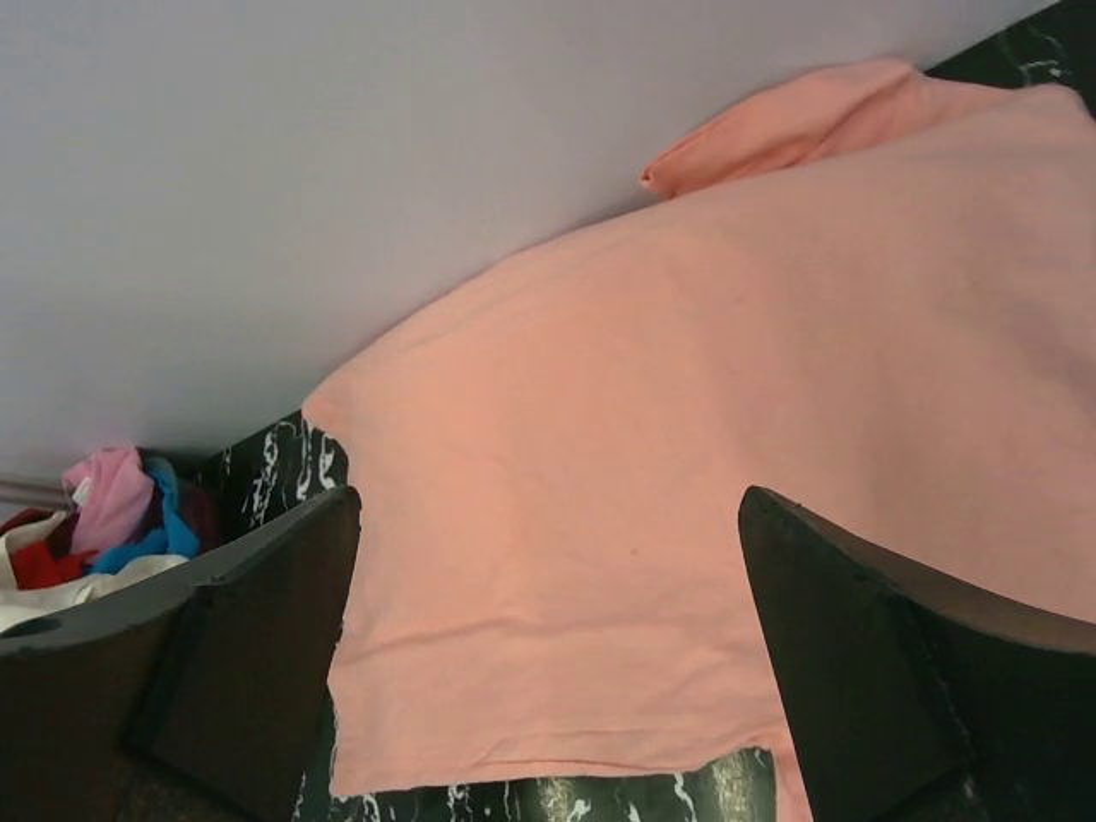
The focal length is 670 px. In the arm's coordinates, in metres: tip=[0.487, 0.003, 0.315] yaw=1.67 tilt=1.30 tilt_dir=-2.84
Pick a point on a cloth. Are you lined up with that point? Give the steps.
Cloth: at (850, 326)
Spot straight below the gripper: (859, 606)
Error right in the image: about 0.023 m
Error up in the image: about 0.168 m
Image right, in the arm's axes = (cos(yaw), sin(yaw)) = (cos(1.67), sin(1.67)) = (-0.099, 0.995)
Image up, in the arm's axes = (-sin(yaw), cos(yaw)) = (-0.995, -0.099)
Move = error right * image right + error up * image up = 0.023 * (-0.099, 0.995) + 0.168 * (-0.995, -0.099) = (-0.169, 0.006) m
Goal = tip + move = (0.487, 0.003) + (-0.169, 0.006) = (0.318, 0.009) m
Distance to move = sqrt((-0.169)^2 + 0.006^2) = 0.169 m
Lined up (within 0.02 m)? 0.169 >= 0.02, so no
